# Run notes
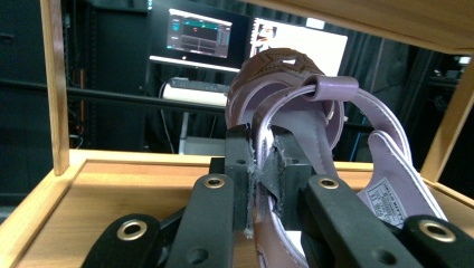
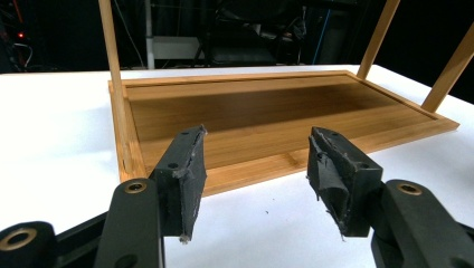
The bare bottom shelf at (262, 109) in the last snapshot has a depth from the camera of 32.8 centimeters.
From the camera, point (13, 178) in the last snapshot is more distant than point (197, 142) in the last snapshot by 9.1 centimeters.
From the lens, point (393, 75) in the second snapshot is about 57.5 centimeters away.
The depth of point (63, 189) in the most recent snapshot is 18.4 centimeters.
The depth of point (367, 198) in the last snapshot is 7.6 centimeters.
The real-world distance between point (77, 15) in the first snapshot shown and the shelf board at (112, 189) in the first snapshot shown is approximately 172.1 centimeters.
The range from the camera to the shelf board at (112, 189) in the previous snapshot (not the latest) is 20.2 centimeters.
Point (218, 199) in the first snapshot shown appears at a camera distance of 6.7 centimeters.
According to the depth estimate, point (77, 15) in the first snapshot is 147.2 centimeters from the camera.
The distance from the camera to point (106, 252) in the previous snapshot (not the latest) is 5.1 centimeters.
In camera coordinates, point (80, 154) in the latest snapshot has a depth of 21.7 centimeters.
